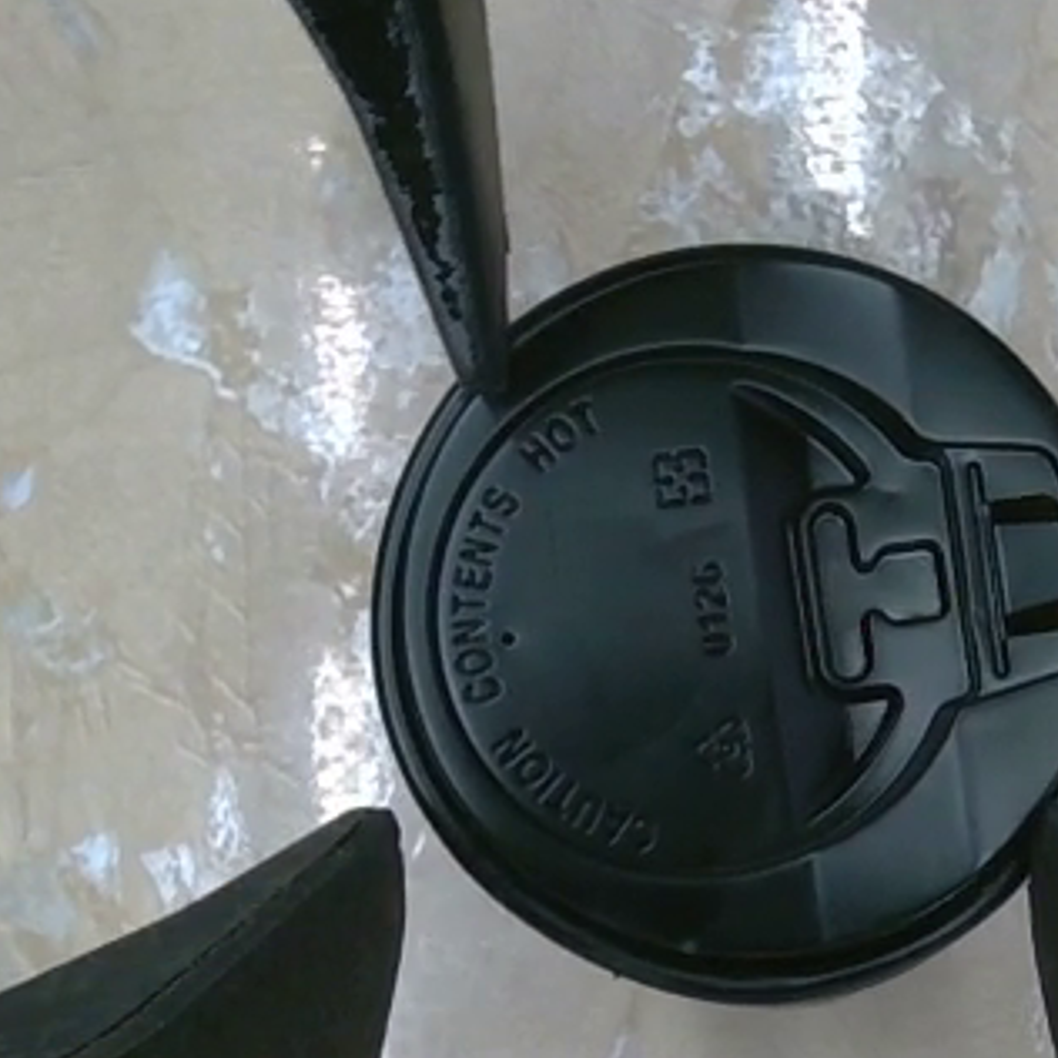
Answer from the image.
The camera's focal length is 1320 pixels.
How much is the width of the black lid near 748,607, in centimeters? roughly 8.0 centimeters
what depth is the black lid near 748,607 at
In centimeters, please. roughly 14.8 centimeters
